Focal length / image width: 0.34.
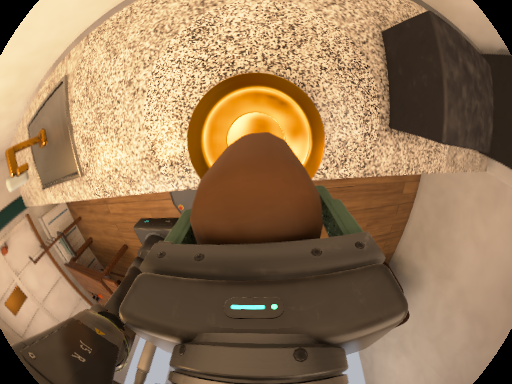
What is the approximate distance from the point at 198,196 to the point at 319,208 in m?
0.069

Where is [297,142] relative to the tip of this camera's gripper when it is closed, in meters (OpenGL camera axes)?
(0.101, 0.134, -0.265)

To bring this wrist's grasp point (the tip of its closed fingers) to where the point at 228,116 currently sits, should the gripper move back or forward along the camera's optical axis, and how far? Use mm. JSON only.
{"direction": "forward", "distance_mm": 244}

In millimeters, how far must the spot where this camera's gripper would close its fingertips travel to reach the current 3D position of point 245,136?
69

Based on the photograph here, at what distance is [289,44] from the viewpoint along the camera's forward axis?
0.326 meters

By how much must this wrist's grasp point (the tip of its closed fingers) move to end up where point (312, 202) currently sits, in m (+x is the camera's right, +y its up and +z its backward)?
(0.025, 0.001, 0.074)

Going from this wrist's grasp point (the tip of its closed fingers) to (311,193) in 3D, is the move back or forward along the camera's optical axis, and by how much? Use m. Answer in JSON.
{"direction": "back", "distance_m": 0.071}

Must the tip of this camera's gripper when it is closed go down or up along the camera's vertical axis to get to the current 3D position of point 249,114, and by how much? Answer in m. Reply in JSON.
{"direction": "up", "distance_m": 0.201}

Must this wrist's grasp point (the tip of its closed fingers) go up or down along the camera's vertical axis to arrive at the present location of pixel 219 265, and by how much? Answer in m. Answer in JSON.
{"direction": "down", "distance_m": 0.023}

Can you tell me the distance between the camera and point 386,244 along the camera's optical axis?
1.815 meters

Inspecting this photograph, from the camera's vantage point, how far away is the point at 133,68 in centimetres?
34.2

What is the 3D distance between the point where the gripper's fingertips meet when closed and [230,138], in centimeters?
31.8

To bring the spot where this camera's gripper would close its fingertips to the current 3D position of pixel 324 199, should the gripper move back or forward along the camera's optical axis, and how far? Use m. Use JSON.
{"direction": "back", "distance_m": 0.033}

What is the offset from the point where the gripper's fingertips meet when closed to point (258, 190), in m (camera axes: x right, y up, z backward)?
(-0.004, 0.007, 0.081)

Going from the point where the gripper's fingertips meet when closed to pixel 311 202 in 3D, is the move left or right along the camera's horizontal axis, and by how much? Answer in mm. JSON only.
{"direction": "right", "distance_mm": 24}

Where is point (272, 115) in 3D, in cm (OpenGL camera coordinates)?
(4.1, 19.1, -40.6)

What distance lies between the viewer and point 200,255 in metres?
0.071

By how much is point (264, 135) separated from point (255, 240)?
0.118 m

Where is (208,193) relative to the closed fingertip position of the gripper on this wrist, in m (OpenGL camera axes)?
(-0.030, 0.006, 0.074)

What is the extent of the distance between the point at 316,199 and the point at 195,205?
6.9 centimetres
